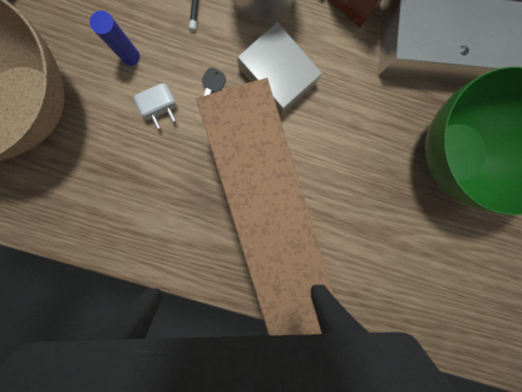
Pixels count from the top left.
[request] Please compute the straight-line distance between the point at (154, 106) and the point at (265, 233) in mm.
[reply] around 188 mm
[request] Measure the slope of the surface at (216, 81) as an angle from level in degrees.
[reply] around 0 deg
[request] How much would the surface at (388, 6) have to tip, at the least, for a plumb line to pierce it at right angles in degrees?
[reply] around 90 deg
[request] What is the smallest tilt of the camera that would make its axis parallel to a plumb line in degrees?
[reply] around 3 deg
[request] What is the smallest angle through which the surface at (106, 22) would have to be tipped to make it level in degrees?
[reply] around 0 deg
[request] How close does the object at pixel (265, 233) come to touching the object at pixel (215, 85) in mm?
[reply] around 23 mm
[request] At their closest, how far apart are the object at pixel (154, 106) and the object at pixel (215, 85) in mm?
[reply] around 25 mm
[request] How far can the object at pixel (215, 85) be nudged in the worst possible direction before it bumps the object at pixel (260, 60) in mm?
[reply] around 18 mm
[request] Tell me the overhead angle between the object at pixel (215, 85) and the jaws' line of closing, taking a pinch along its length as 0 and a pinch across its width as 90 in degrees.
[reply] around 62 deg
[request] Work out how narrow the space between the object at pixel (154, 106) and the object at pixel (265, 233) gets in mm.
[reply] around 37 mm
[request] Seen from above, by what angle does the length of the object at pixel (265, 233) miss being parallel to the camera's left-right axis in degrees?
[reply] around 73 deg
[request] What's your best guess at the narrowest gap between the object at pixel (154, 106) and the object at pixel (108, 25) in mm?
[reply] around 41 mm
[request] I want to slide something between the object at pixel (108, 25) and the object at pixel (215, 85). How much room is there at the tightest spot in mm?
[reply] around 76 mm
